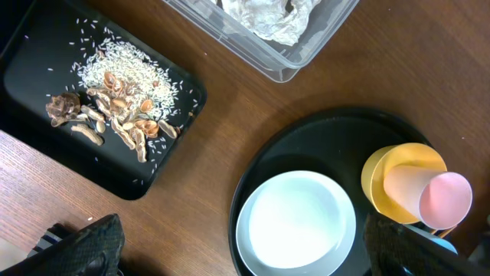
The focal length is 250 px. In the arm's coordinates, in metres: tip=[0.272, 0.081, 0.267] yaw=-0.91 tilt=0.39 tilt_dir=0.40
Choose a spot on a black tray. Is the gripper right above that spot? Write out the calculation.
Black tray: pixel (40, 50)
Spot straight below the gripper: (225, 145)
Gap right in the picture ~ -0.248 m
Gap up in the picture ~ 0.128 m
Picture right, in the arm's axes = (cos(yaw), sin(yaw)) = (cos(-0.91), sin(-0.91)) = (0.614, -0.790)
Picture up, in the arm's axes = (-sin(yaw), cos(yaw)) = (0.790, 0.614)
Move = gap right * picture right + gap up * picture up = -0.248 * (0.614, -0.790) + 0.128 * (0.790, 0.614) = (-0.051, 0.275) m
New position = tip + move = (0.272, 0.081) + (-0.051, 0.275) = (0.221, 0.356) m
Distance to move = sqrt((-0.051)**2 + 0.275**2) = 0.280 m
Lined up (within 0.02 m)? 0.280 >= 0.02, so no
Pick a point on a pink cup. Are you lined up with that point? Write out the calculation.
Pink cup: pixel (431, 192)
Spot straight below the gripper: (225, 145)
Gap right in the picture ~ 0.261 m
Gap up in the picture ~ -0.051 m
Picture right, in the arm's axes = (cos(yaw), sin(yaw)) = (cos(-0.91), sin(-0.91)) = (0.614, -0.790)
Picture up, in the arm's axes = (-sin(yaw), cos(yaw)) = (0.790, 0.614)
Move = gap right * picture right + gap up * picture up = 0.261 * (0.614, -0.790) + (-0.051) * (0.790, 0.614) = (0.120, -0.238) m
New position = tip + move = (0.272, 0.081) + (0.120, -0.238) = (0.392, -0.157) m
Distance to move = sqrt(0.120**2 + (-0.238)**2) = 0.267 m
Lined up (within 0.02 m)? 0.267 >= 0.02, so no
